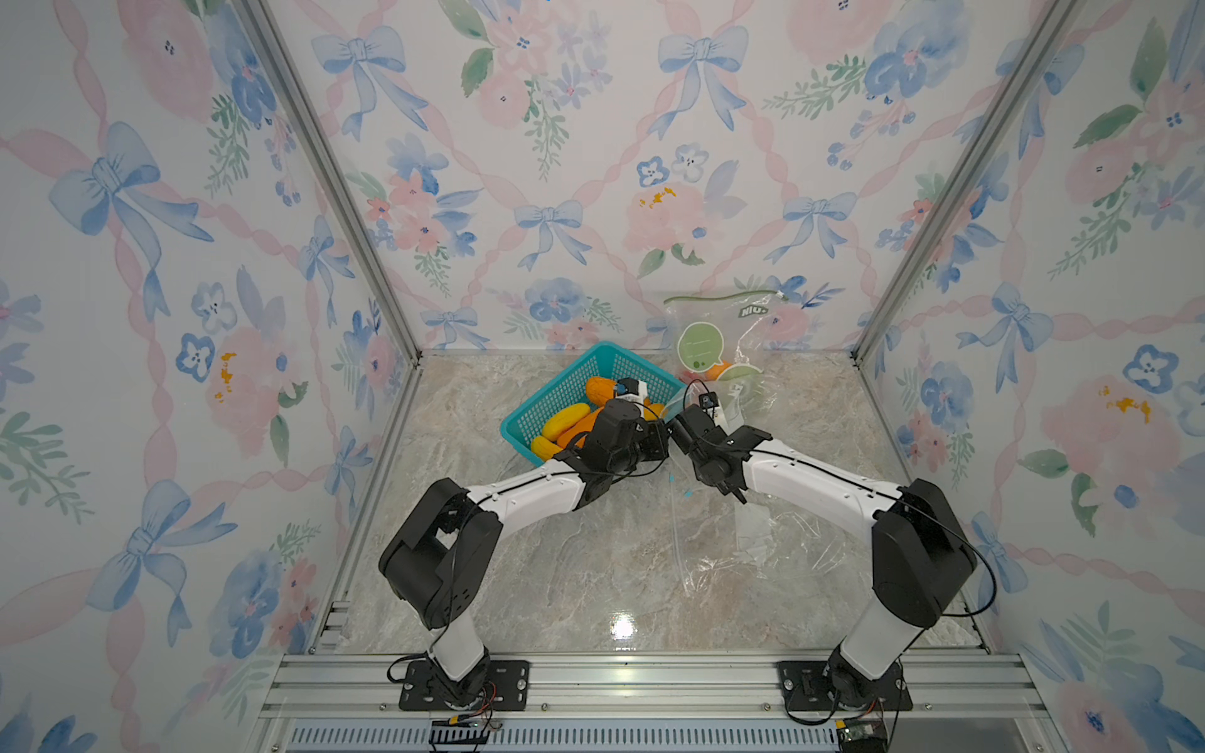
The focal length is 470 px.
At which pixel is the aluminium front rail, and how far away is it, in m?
(1005, 688), 0.809 m
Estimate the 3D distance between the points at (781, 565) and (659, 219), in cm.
73.2
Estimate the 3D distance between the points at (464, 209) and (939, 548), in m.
0.973
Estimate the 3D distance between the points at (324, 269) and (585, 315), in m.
0.568
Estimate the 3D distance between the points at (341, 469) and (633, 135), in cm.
86.3
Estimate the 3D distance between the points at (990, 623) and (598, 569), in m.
0.722
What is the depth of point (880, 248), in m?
1.036
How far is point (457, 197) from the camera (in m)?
0.950
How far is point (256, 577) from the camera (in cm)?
72.0
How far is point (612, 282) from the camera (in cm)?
110.0
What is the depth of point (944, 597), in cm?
46.9
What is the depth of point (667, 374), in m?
1.062
